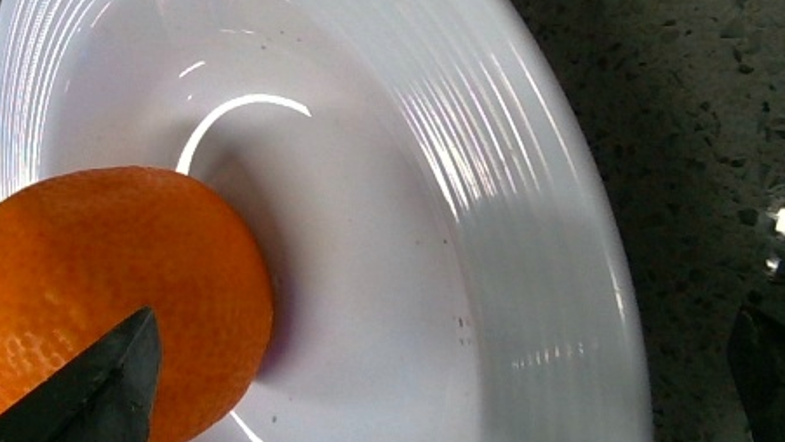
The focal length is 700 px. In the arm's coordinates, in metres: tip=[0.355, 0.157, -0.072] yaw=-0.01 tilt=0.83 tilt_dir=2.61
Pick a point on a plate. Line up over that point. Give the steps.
Plate: at (495, 197)
Where the gripper would land: (482, 303)
Offset right in the picture ≈ 0.003 m
Offset up in the picture ≈ 0.018 m
Picture right, in the arm's axes = (cos(yaw), sin(yaw)) = (cos(-0.01), sin(-0.01)) = (1.000, -0.010)
Picture up, in the arm's axes = (-sin(yaw), cos(yaw)) = (0.010, 1.000)
Move = offset right * picture right + offset up * picture up = 0.003 * (1.000, -0.010) + 0.018 * (0.010, 1.000) = (0.003, 0.018) m
Target = tip + move = (0.355, 0.157) + (0.003, 0.018) = (0.358, 0.175) m
Distance to move = sqrt(0.003^2 + 0.018^2) = 0.018 m
Lined up before moving (within 0.02 m)? 0.018 < 0.02, so yes
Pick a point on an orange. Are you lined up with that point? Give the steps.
Orange: at (114, 286)
Where the gripper would land: (482, 303)
Offset right in the picture ≈ -0.074 m
Offset up in the picture ≈ -0.010 m, after correcting for the viewing angle (in raw pixels, the point is above the landing spot)
Picture right, in the arm's axes = (cos(yaw), sin(yaw)) = (cos(-0.01), sin(-0.01)) = (1.000, -0.010)
Picture up, in the arm's axes = (-sin(yaw), cos(yaw)) = (0.010, 1.000)
Move = offset right * picture right + offset up * picture up = -0.074 * (1.000, -0.010) + (-0.010) * (0.010, 1.000) = (-0.074, -0.009) m
Target = tip + move = (0.355, 0.157) + (-0.074, -0.009) = (0.281, 0.148) m
Distance to move = sqrt((-0.074)^2 + (-0.009)^2) = 0.075 m
Lined up (within 0.02 m)? 0.075 >= 0.02, so no
